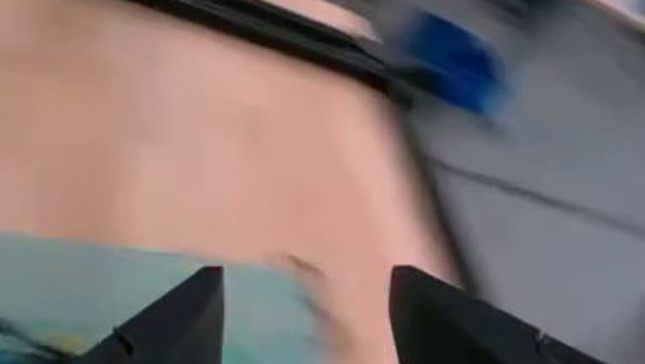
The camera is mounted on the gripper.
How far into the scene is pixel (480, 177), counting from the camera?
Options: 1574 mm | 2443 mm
2443 mm

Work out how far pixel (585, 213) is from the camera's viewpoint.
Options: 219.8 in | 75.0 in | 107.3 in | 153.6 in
107.3 in

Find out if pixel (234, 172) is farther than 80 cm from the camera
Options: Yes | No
No

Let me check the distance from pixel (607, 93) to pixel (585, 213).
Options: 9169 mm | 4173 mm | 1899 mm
1899 mm

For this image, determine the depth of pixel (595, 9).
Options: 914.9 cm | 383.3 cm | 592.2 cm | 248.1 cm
248.1 cm

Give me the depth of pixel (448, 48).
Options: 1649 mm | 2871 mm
2871 mm

